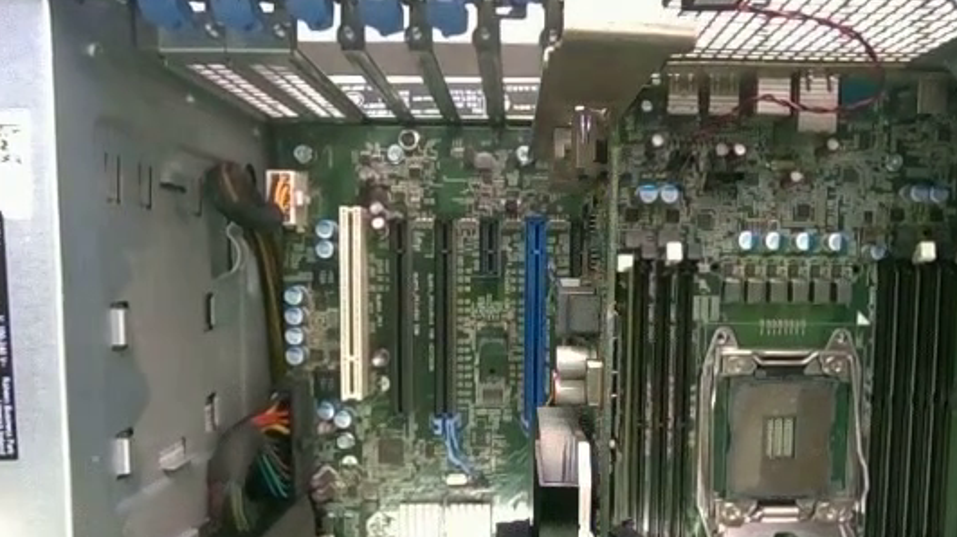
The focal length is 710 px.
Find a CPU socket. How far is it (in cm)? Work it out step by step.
Location: (777, 442)
Opposite edges: (781, 348), (781, 530)
Span in pixels = 530 - 348 = 182 px
Actual span ≈ 8.5 cm
Distance from the camera = focal length × actual span / span in pixels = 710 × 8.5 / 182 = 33.2 cm
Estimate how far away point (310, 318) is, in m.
0.324
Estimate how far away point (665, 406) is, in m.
0.331
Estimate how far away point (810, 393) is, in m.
0.333
